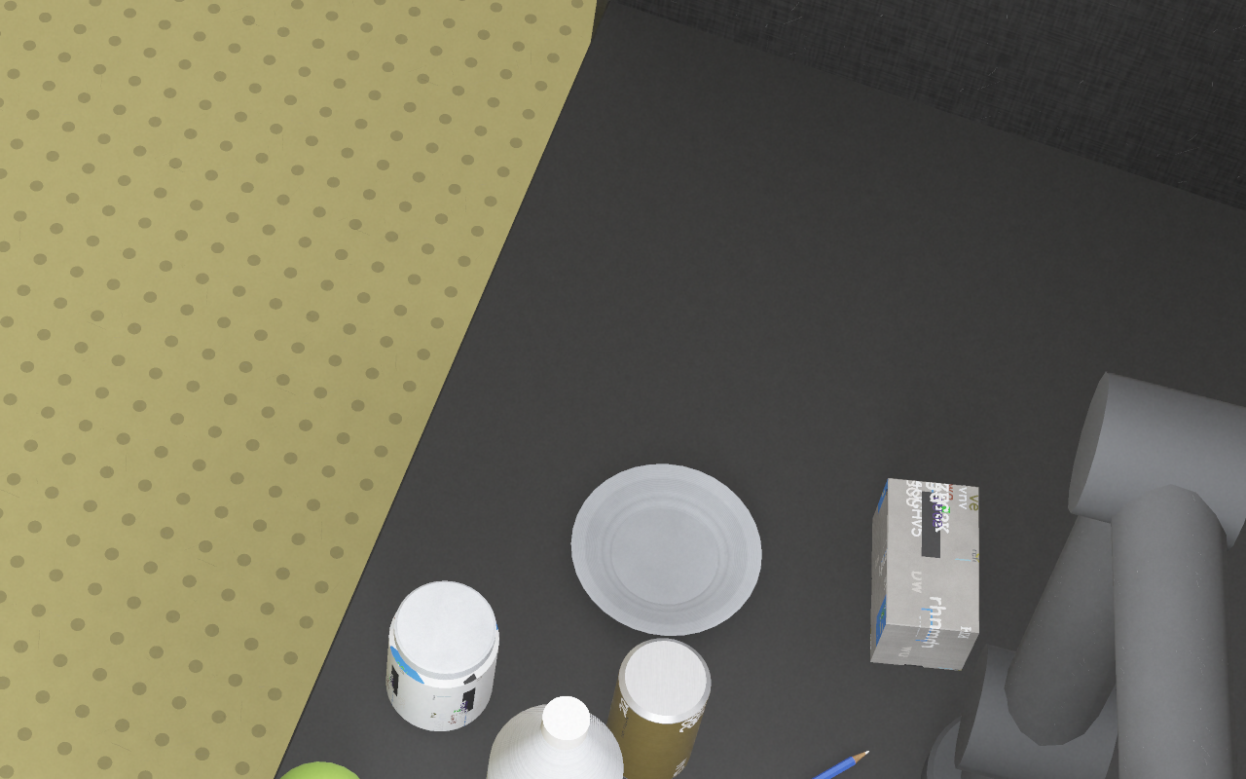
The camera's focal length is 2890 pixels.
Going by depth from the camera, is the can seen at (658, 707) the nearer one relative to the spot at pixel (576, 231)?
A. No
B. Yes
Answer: B
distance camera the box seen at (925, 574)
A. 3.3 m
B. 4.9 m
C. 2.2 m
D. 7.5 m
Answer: C
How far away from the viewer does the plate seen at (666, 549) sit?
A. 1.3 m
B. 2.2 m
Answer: B
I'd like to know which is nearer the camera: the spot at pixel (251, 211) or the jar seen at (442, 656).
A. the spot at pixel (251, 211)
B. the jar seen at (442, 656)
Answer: B
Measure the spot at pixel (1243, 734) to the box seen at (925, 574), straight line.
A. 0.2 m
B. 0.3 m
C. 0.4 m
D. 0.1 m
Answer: B
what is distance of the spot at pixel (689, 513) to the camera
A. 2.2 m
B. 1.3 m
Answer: A
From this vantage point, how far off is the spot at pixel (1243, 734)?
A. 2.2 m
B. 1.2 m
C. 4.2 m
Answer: A
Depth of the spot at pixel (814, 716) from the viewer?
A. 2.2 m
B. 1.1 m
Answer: A
